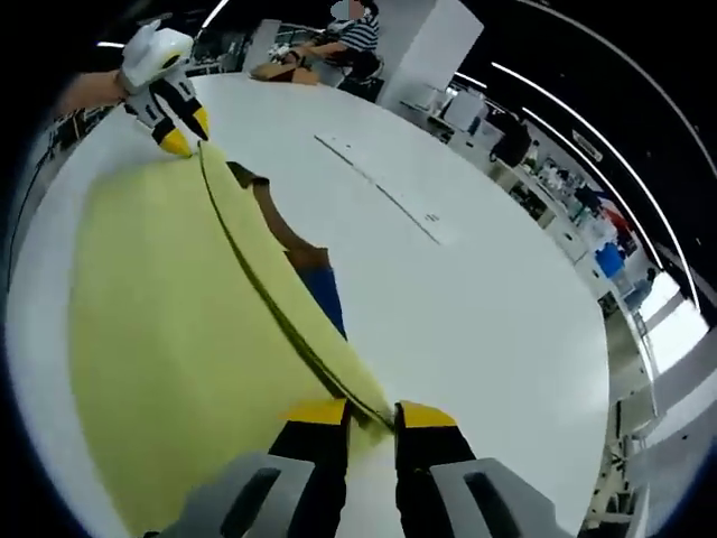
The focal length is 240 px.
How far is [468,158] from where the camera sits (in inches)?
70.63

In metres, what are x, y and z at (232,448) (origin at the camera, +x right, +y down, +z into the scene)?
(-0.067, 0.079, 0.084)

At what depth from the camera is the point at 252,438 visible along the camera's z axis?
0.302ft

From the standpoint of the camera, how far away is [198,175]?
17.7 centimetres

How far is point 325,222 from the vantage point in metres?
0.214

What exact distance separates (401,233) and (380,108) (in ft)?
3.066

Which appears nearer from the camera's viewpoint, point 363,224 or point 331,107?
point 363,224

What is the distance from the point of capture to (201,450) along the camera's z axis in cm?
7.6

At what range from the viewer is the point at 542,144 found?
3.488 meters

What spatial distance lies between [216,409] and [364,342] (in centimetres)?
10.2

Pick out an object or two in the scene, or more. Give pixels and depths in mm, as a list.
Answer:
- brown-and-blue template [305,269]: 170 mm

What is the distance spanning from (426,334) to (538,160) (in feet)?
19.406

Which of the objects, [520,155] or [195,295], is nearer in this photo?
[195,295]

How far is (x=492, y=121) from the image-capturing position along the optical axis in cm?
149.7

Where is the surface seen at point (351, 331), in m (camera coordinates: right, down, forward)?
(-0.011, 0.028, 0.157)

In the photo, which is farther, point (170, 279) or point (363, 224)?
point (363, 224)

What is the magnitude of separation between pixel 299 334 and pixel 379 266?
0.099m

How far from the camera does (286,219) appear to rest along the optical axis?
19.9cm
